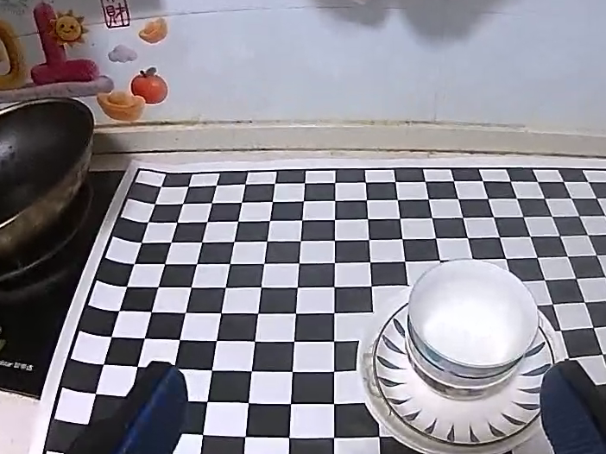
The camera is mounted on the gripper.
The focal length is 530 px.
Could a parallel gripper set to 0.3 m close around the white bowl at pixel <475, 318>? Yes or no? yes
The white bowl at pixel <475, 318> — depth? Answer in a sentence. The camera sees the white bowl at pixel <475, 318> at a depth of 0.445 m.
